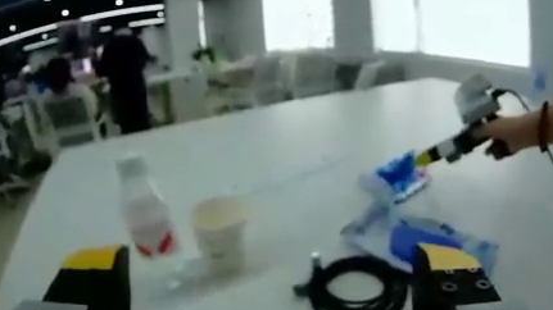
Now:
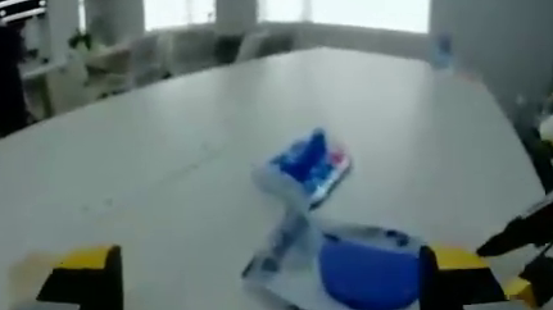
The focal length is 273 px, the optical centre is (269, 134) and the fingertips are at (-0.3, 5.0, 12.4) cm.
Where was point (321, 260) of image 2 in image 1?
[392, 233]
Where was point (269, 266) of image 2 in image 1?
[358, 230]
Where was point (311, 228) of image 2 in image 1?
[390, 214]
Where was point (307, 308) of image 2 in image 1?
[377, 255]
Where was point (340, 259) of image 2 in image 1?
[404, 235]
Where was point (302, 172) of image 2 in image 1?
[394, 179]
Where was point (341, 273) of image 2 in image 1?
[402, 243]
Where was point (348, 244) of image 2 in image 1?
[413, 227]
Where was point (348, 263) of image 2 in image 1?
[408, 238]
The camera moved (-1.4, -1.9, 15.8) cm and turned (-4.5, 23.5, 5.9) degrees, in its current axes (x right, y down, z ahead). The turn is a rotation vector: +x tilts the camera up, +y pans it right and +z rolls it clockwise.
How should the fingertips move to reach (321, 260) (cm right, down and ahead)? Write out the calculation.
In image 1: (392, 233)
Lens distortion: significant, but it mostly cancels in the depth
Without the rotation = (392, 233) rotated by (4.5, -23.5, -5.9) degrees = (279, 195)
Parallax in y = 195 − 260 = -65 px
Pixels from centre = 195 − 134 = 61 px
Depth = (focal length × move down − pixels from centre × move ahead) ÷ parallax = (273 × (-1.9) − 61 × 15.8) ÷ (-65) = (-518.7 − 963.8) ÷ (-65) = -1482.5 ÷ (-65) = 22.8 cm
Right of the camera ≈ 4.8 cm
Down from the camera ≈ 11.6 cm
From the fingertips = (right, down, depth) − fingertips = (4.8, 11.6, 22.8) − (-0.3, 5.0, 12.4) = (5.1, 6.6, 10.4) cm
If I closed now, would that point be between the fingertips? no
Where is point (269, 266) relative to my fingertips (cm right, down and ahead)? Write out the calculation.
In image 1: (358, 230)
Lens distortion: significant, but it mostly cancels in the depth
Without the rotation = (358, 230) rotated by (4.5, -23.5, -5.9) degrees = (250, 199)
Parallax in y = 199 − 266 = -67 px
Pixels from centre = 199 − 134 = 65 px
Depth = (focal length × move down − pixels from centre × move ahead) ÷ parallax = (273 × (-1.9) − 65 × 15.8) ÷ (-67) = (-518.7 − 1027) ÷ (-67) = -1545.7 ÷ (-67) = 23.1 cm
Right of the camera ≈ 0.0 cm
Down from the camera ≈ 12.2 cm
From the fingertips = (right, down, depth) − fingertips = (0.0, 12.2, 23.1) − (-0.3, 5.0, 12.4) = (0.3, 7.2, 10.7) cm
If I closed now, would that point be between the fingertips? no
